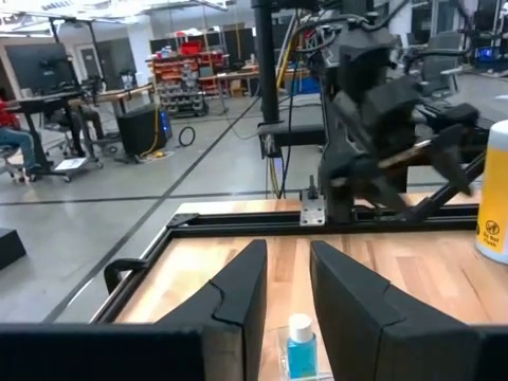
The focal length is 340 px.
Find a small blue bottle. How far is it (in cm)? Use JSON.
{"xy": [302, 343], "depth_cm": 35.5}
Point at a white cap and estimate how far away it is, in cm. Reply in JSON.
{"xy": [300, 319], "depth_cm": 36.3}
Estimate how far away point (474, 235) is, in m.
0.626
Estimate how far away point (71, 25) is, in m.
4.706
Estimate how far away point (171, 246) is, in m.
0.719
